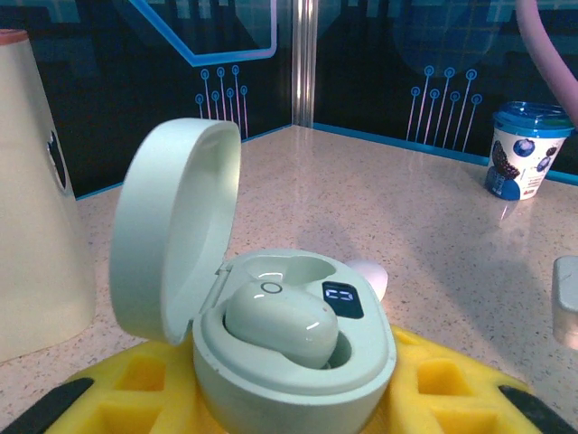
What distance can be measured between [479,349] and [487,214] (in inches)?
8.98

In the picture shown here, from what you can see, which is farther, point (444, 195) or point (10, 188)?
point (444, 195)

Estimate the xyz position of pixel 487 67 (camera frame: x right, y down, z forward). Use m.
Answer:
(0.332, -0.249, 0.582)

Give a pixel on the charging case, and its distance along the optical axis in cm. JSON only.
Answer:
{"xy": [293, 362], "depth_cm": 5.7}

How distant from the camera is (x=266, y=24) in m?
0.683

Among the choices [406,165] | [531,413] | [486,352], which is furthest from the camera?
[406,165]

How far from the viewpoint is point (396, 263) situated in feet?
1.132

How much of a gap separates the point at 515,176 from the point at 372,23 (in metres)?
0.413

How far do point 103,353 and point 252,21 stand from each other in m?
0.617

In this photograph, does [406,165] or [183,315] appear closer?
[183,315]

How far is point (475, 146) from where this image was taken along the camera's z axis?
640 millimetres

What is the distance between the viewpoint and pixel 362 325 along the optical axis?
68 millimetres

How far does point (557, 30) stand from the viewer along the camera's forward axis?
1.682 feet

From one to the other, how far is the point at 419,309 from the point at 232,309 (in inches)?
10.42

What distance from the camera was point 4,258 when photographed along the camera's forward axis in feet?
0.704

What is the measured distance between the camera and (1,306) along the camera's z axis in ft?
0.745

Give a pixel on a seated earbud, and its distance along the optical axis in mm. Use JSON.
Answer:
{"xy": [281, 320], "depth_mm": 59}

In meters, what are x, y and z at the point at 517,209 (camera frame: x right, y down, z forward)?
(0.290, -0.009, 0.443)

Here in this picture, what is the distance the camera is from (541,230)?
39.9cm
